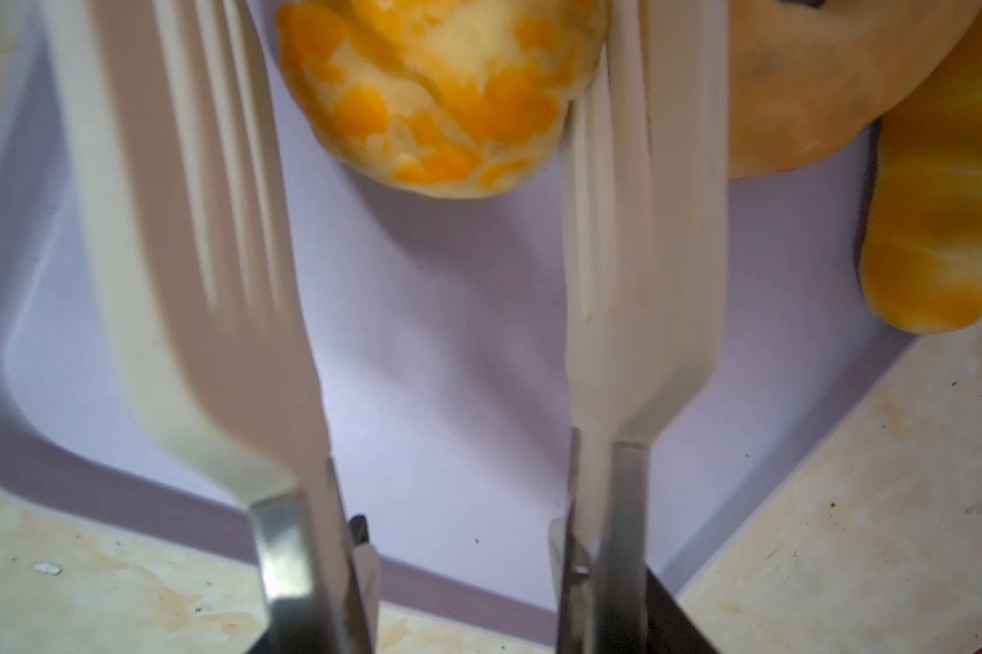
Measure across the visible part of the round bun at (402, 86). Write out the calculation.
Real size ≈ 5.1 cm
Edges: (288, 86), (585, 86)
Size in the image = 585 − 288 = 297 px
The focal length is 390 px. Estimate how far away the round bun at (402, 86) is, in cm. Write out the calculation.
Distance from the camera = focal length × real size / size in the image = 390 × 5.1 / 297 = 6.7 cm
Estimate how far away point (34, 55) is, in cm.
8.6
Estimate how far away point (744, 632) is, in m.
0.238
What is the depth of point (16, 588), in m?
0.129
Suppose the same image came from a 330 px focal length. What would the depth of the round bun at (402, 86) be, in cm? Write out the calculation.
Distance from the camera = focal length × real size / size in the image = 330 × 5.1 / 297 = 5.7 cm
